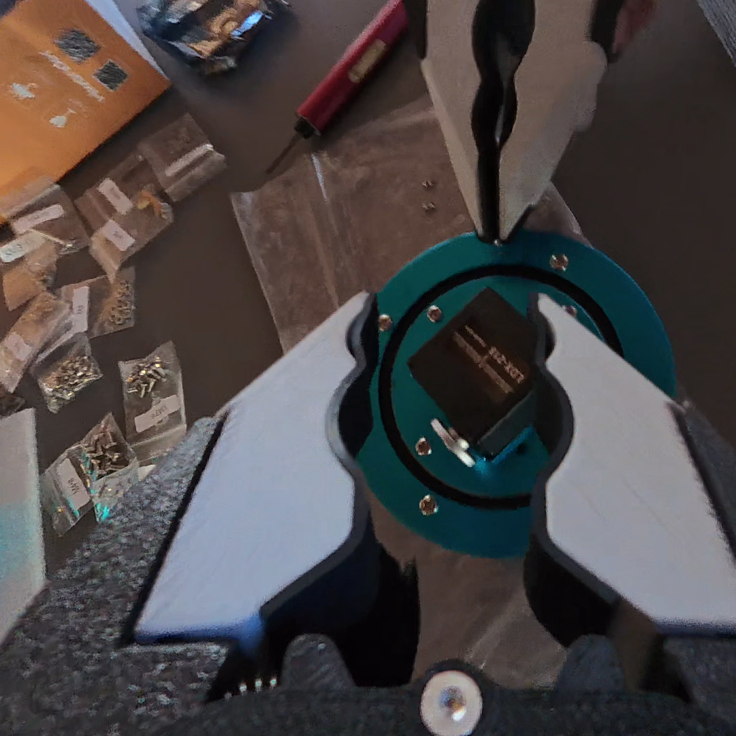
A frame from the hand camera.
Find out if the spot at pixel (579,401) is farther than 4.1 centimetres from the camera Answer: Yes.
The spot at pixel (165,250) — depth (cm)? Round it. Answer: 37 centimetres.
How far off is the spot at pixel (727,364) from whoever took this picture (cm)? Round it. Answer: 23 centimetres.
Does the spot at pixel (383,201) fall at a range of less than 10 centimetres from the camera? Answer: No.
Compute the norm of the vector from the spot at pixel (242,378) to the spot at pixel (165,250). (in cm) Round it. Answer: 11 centimetres.
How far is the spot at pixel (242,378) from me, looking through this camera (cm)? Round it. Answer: 32 centimetres.
